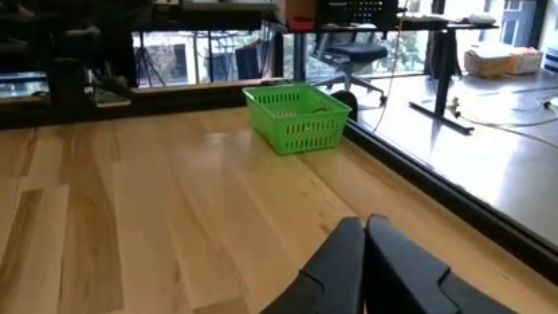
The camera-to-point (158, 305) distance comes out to 0.33 metres.
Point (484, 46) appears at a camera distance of 4.59 metres.
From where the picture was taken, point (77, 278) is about 0.36 metres away.
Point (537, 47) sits 4.87 metres from the camera.
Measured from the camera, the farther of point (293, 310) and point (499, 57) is point (499, 57).
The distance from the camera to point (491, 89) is 4.16 metres.
